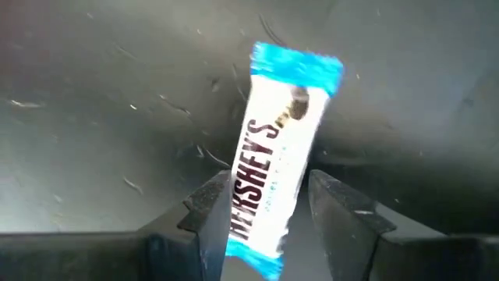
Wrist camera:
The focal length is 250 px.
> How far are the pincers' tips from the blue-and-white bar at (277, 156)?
1.5 centimetres
